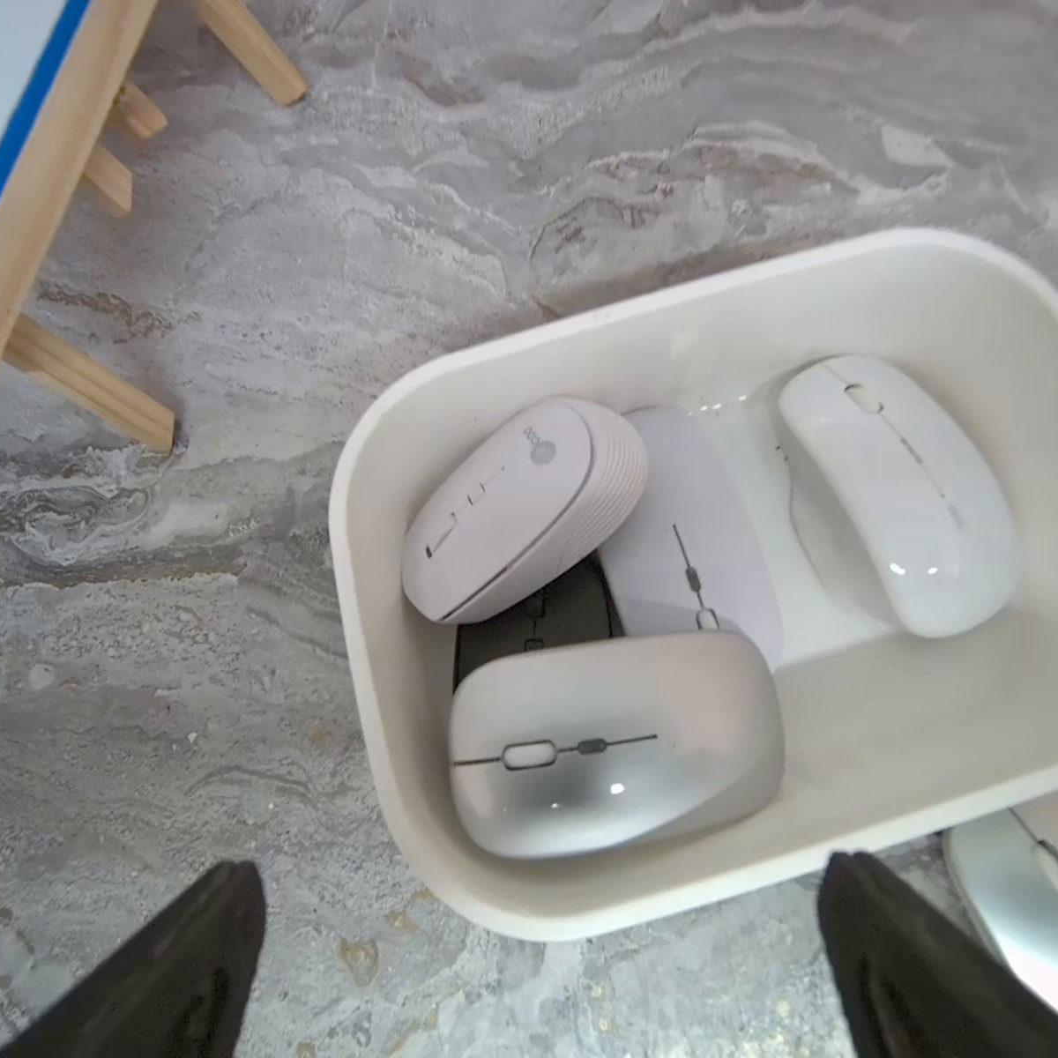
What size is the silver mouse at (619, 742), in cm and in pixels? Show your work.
Physical span ≈ 10.4 cm
Edges: (451, 768), (780, 718)
Span in pixels = √((780 - 451)² + (768 - 718)²) = 333 px
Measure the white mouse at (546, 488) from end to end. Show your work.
Physical span ≈ 9.3 cm
Edges: (412, 603), (625, 421)
Span in pixels = √((625 - 412)² + (603 - 421)²) = 280 px
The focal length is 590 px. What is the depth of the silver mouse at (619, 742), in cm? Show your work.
Distance = focal length · physical span / span in pixels = 590 · 10.4 / 333 = 18.4 cm
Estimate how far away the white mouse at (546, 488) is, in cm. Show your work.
Distance = focal length · physical span / span in pixels = 590 · 9.3 / 280 = 19.6 cm
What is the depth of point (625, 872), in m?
0.164
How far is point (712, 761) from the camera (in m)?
0.173
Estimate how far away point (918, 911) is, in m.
0.076
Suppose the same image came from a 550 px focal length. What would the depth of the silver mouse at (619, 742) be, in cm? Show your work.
Distance = focal length · physical span / span in pixels = 550 · 10.4 / 333 = 17.2 cm
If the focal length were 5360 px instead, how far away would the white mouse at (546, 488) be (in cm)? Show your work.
Distance = focal length · physical span / span in pixels = 5360 · 9.3 / 280 = 178.0 cm
